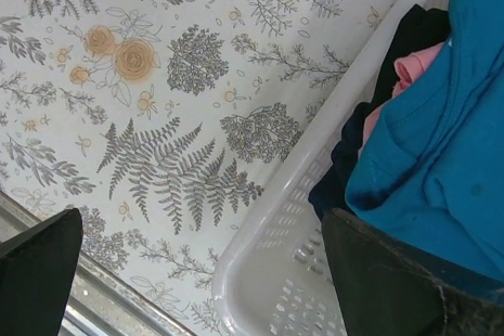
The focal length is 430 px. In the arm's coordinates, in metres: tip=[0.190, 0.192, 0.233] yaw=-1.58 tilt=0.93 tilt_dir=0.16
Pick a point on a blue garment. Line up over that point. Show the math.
Blue garment: at (450, 177)
Spot straight below the gripper: (263, 194)
Gap right in the image ~ 0.109 m
Gap up in the image ~ 0.014 m
Image right, in the arm's axes = (cos(yaw), sin(yaw)) = (cos(-1.58), sin(-1.58)) = (-0.009, -1.000)
Image up, in the arm's axes = (-sin(yaw), cos(yaw)) = (1.000, -0.009)
Move = gap right * image right + gap up * image up = 0.109 * (-0.009, -1.000) + 0.014 * (1.000, -0.009) = (0.013, -0.109) m
New position = tip + move = (0.190, 0.192) + (0.013, -0.109) = (0.203, 0.083) m
Length of the move = sqrt(0.013**2 + (-0.109)**2) = 0.110 m
Lined up before the move (within 0.02 m)? 0.110 >= 0.02, so no
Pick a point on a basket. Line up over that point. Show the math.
Basket: at (273, 293)
Spot straight below the gripper: (263, 194)
Gap right in the image ~ 0.013 m
Gap up in the image ~ -0.071 m
Image right, in the arm's axes = (cos(yaw), sin(yaw)) = (cos(-1.58), sin(-1.58)) = (-0.009, -1.000)
Image up, in the arm's axes = (-sin(yaw), cos(yaw)) = (1.000, -0.009)
Move = gap right * image right + gap up * image up = 0.013 * (-0.009, -1.000) + (-0.071) * (1.000, -0.009) = (-0.071, -0.012) m
New position = tip + move = (0.190, 0.192) + (-0.071, -0.012) = (0.119, 0.180) m
Length of the move = sqrt((-0.071)**2 + (-0.012)**2) = 0.072 m
Lined up before the move (within 0.02 m)? 0.072 >= 0.02, so no
